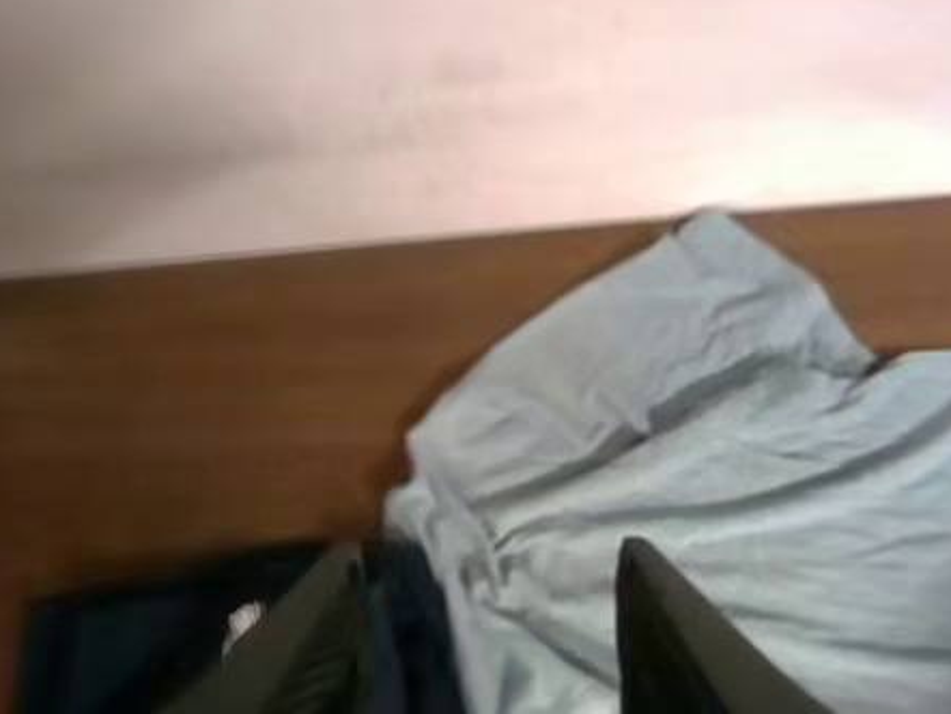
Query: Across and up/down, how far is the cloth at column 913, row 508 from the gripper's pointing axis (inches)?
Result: 9.7 in to the right, 8.0 in down
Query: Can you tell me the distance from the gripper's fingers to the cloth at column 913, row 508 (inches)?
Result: approximately 16.0 in
